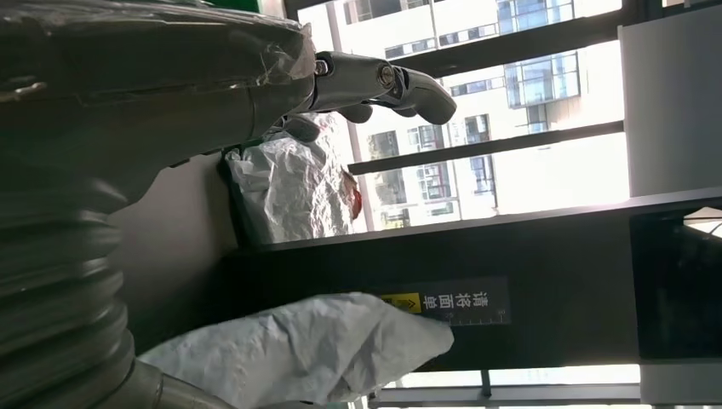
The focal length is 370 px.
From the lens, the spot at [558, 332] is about 29.9 cm away.
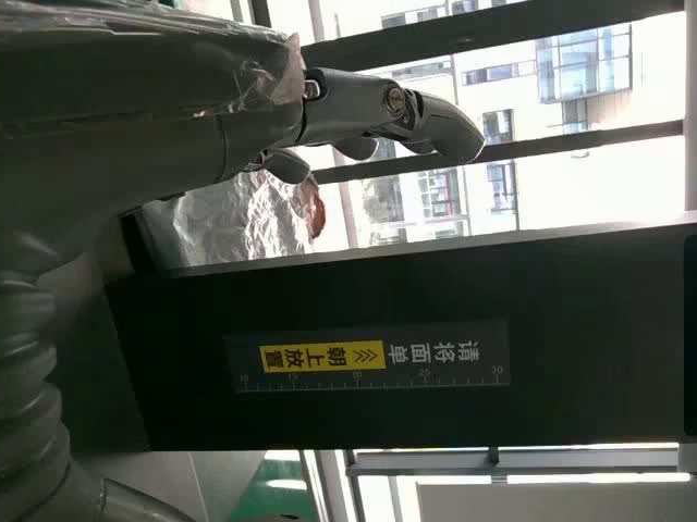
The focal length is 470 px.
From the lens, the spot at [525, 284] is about 26.3 cm away.
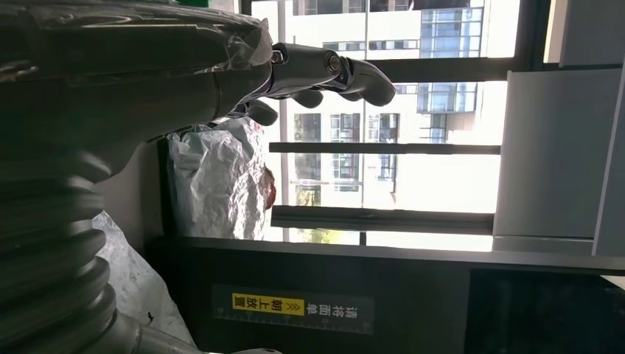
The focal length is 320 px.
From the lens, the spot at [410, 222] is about 163.0 cm away.
